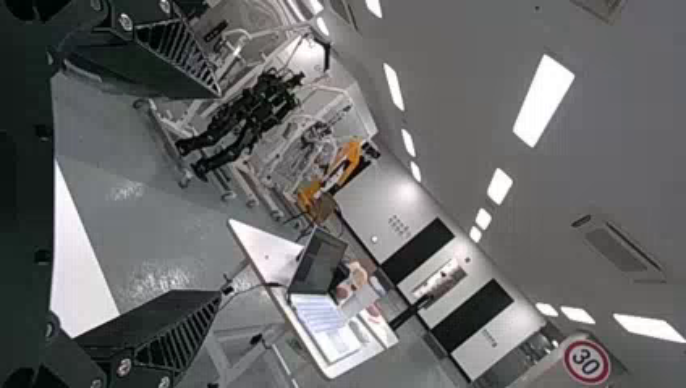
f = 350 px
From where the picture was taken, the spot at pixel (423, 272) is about 8.633m away.
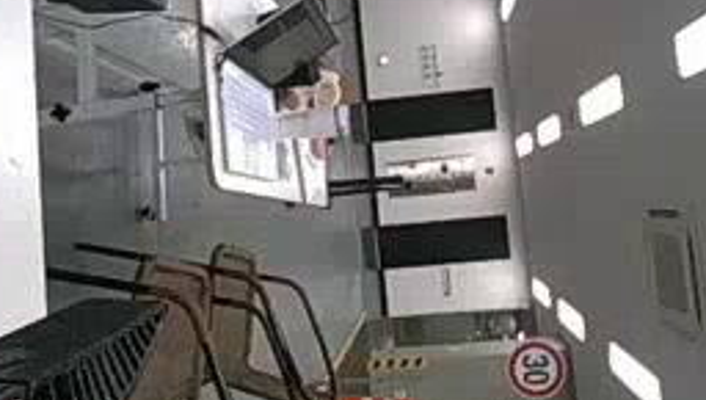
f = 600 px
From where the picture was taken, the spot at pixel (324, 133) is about 1.713m away.
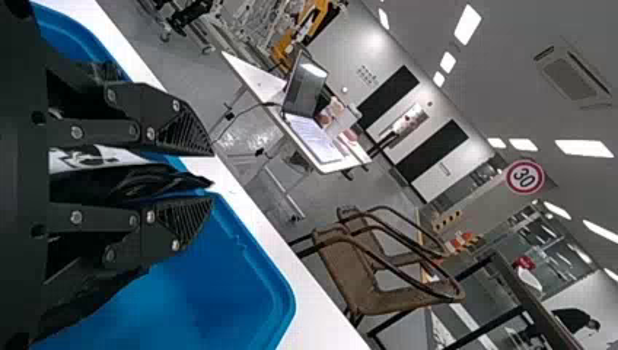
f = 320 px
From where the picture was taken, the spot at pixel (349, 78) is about 8.367m away.
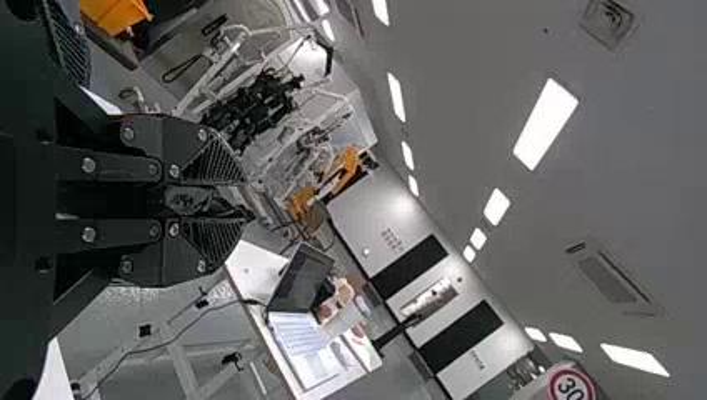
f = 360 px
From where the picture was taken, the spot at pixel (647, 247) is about 2.832m away.
